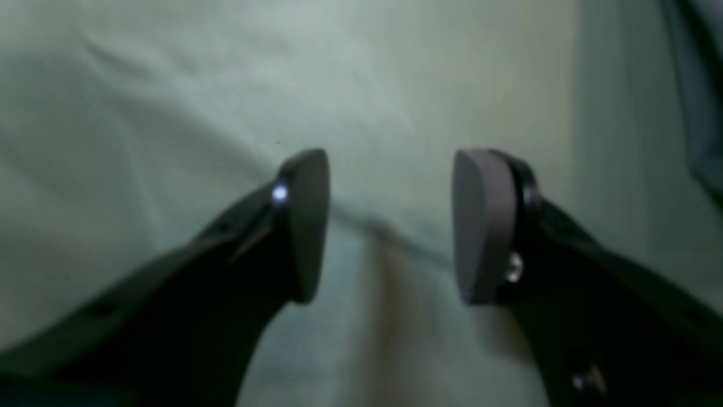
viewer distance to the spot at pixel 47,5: 174mm
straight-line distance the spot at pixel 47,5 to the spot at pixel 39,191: 84mm
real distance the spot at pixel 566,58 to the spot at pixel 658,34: 36mm
